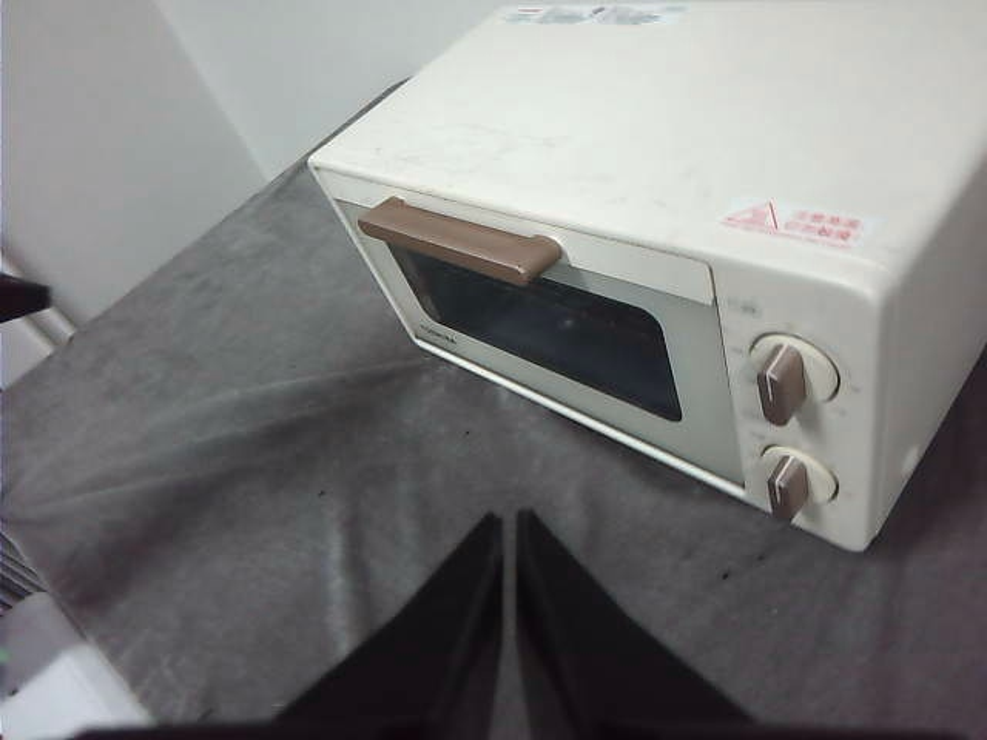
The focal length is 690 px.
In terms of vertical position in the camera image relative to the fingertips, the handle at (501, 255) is further up.
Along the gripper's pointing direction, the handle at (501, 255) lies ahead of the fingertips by 0.237 metres.
